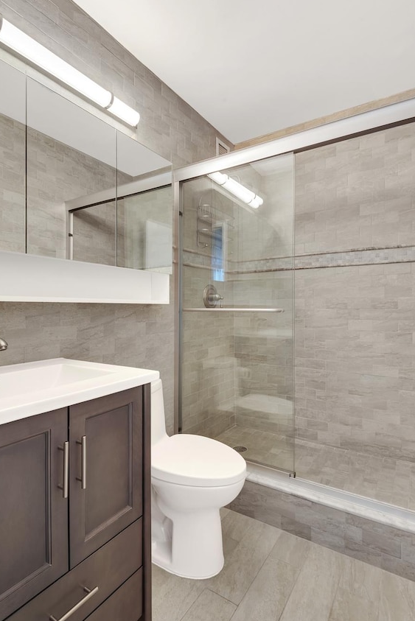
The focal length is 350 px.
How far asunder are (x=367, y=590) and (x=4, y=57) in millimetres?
2591

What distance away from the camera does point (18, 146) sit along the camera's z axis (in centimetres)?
123

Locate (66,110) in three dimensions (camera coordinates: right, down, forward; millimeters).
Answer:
(-558, -793, 1389)

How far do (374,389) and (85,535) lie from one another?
2144mm

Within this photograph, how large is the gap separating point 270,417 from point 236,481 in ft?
2.27

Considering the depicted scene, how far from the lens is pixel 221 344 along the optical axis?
2279 millimetres

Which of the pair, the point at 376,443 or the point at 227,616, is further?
the point at 376,443

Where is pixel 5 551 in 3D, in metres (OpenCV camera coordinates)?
(-0.47, 0.56, 0.82)

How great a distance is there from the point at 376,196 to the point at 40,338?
2357 millimetres

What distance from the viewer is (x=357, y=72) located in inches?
83.1

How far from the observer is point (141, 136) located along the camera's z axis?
2.06 m

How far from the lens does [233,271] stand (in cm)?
213

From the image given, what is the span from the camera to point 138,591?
47.3 inches

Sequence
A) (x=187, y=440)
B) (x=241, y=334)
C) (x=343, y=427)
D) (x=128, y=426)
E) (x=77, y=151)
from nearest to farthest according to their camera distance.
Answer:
(x=128, y=426) < (x=77, y=151) < (x=187, y=440) < (x=241, y=334) < (x=343, y=427)

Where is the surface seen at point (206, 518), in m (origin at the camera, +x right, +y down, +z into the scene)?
(-0.01, 0.88, 1.51)

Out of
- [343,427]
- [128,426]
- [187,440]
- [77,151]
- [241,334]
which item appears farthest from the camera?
[343,427]

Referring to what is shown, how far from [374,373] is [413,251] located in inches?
34.5

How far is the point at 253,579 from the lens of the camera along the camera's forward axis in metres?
1.51

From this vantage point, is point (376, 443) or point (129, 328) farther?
point (376, 443)

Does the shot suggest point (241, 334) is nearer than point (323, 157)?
Yes

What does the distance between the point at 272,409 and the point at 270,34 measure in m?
2.04

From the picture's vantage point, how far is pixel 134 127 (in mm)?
2006

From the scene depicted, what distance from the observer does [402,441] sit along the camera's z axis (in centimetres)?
240
